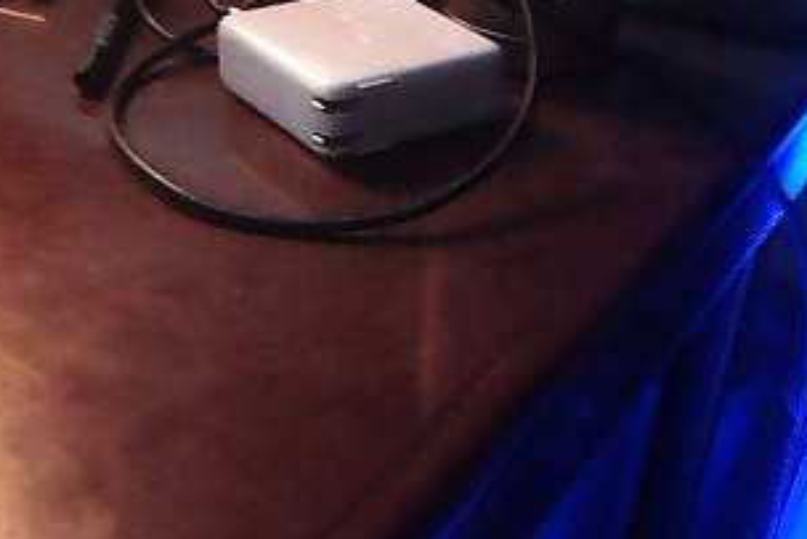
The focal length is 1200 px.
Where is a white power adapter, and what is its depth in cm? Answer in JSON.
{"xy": [362, 70], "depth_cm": 40.7}
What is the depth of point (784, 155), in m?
0.468
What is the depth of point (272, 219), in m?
0.372
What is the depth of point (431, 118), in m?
0.425
